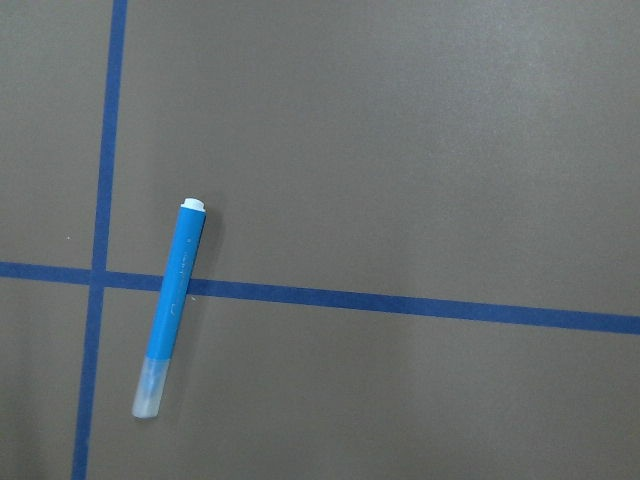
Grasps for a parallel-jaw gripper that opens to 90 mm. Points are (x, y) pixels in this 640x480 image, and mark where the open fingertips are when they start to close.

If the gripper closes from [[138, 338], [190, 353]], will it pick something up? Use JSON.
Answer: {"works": true}

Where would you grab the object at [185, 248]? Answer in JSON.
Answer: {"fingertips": [[146, 298], [201, 313]]}

